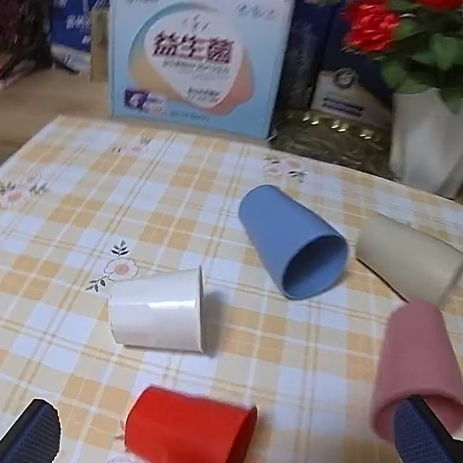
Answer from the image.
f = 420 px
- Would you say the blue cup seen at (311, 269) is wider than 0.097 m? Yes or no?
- no
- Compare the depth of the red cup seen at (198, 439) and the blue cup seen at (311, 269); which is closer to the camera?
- the red cup
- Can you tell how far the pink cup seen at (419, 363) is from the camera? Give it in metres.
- 0.261 m
